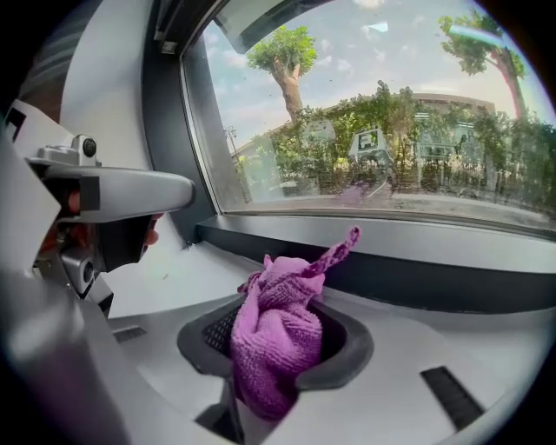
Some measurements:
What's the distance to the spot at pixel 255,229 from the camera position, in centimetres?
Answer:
20.9
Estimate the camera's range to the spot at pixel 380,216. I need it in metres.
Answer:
0.144
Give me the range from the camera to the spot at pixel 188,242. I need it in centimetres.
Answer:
38.1
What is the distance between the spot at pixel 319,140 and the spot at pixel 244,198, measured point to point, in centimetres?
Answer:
21.7
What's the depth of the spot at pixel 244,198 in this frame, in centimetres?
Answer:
31.6
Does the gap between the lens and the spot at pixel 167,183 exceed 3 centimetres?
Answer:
yep
